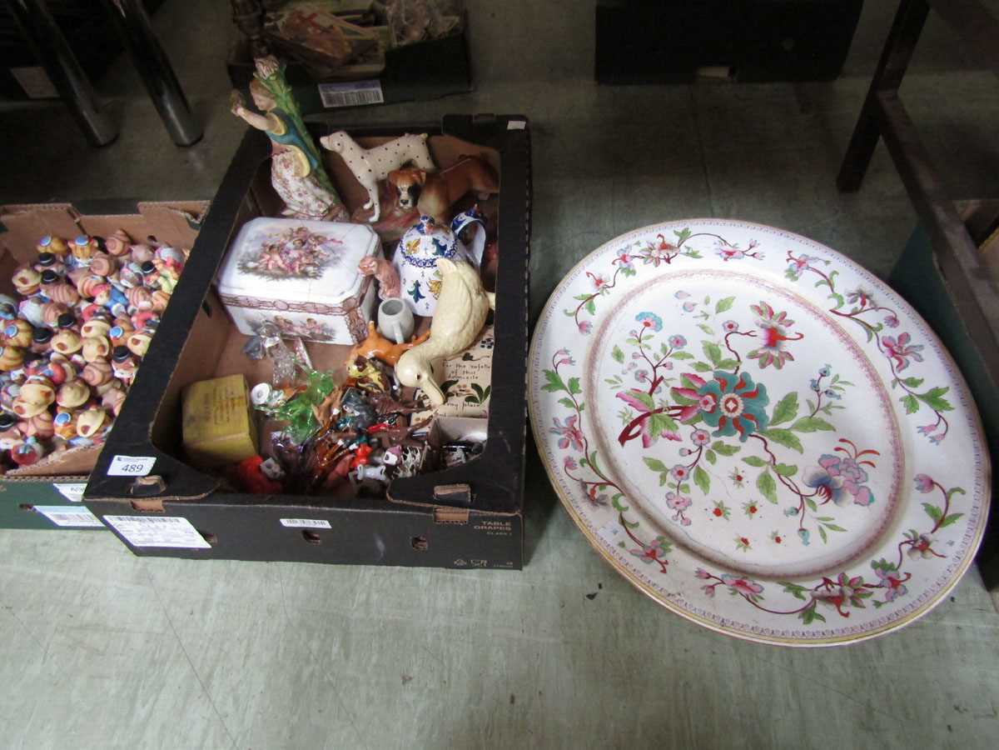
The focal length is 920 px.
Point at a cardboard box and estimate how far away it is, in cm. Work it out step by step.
Position in the image: (316, 520)
Endpoints: (136, 552), (529, 212)
Apparent size = √((529 - 136)² + (552 - 212)²) = 520 px
True size ≈ 50.7 cm
Depth = focal length · true size / apparent size = 920 · 50.7 / 520 = 89.7 cm
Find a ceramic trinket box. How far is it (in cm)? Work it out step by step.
Position in the image: (300, 278)
Endpoints: (219, 272), (373, 286)
Apparent size = √((373 - 219)² + (286 - 272)²) = 155 px
True size ≈ 17.1 cm
Depth = focal length · true size / apparent size = 920 · 17.1 / 155 = 101.5 cm
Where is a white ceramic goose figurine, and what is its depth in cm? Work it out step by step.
Position in the image: (448, 327)
Endpoints: (419, 387), (474, 269)
Apparent size = √((474 - 419)² + (387 - 269)²) = 130 px
True size ≈ 13.9 cm
Depth = focal length · true size / apparent size = 920 · 13.9 / 130 = 98.4 cm
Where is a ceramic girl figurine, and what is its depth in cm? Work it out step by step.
Position in the image: (290, 146)
Endpoints: (258, 58), (321, 218)
Apparent size = √((321 - 258)² + (218 - 58)²) = 172 px
True size ≈ 19.8 cm
Depth = focal length · true size / apparent size = 920 · 19.8 / 172 = 105.9 cm
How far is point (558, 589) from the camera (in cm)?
95.0
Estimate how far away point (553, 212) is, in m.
1.304
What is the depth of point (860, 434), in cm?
96.5
